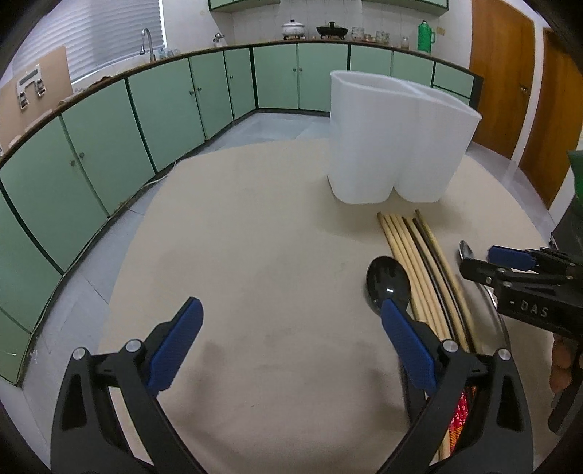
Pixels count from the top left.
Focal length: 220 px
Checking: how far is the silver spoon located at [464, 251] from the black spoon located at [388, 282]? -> Close to 0.097m.
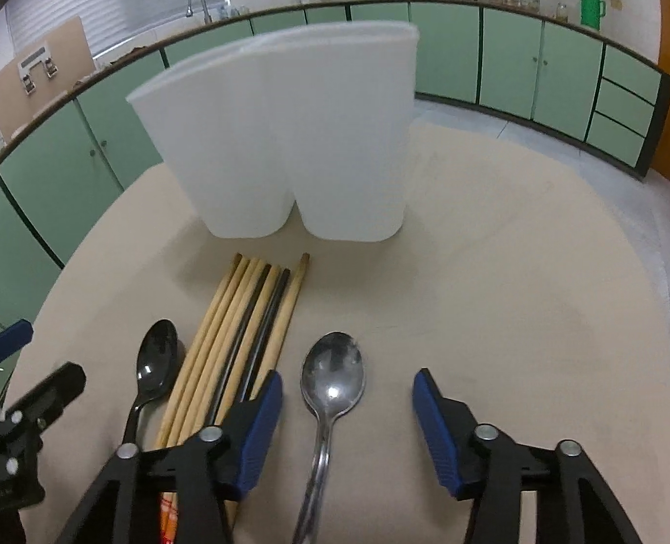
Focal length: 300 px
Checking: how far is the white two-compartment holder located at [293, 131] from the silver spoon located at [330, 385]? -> Close to 0.112m.
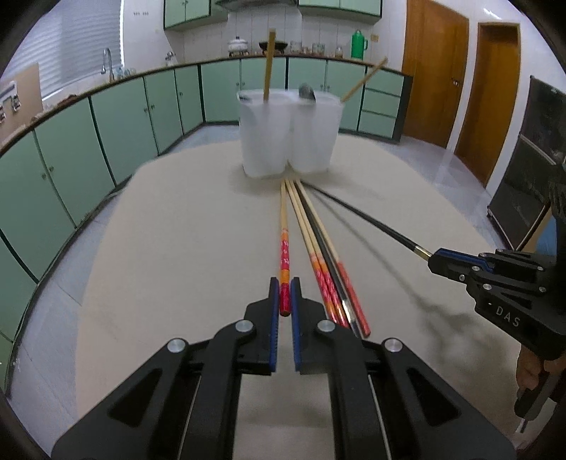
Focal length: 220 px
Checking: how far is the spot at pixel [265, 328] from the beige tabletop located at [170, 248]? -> Close to 0.191m.
